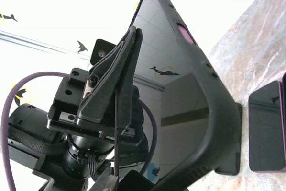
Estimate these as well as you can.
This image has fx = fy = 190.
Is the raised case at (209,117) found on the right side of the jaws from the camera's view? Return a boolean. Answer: true
